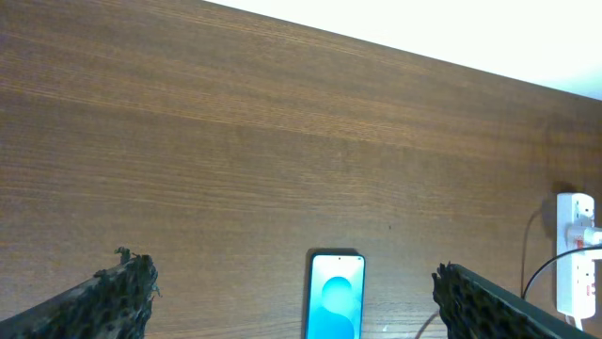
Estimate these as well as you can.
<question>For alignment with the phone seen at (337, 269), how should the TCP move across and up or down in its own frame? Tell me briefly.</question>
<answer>Shift 4.7 centimetres right and 21.8 centimetres down.</answer>
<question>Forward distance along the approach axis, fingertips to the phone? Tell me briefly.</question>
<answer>22.8 centimetres from the fingertips.</answer>
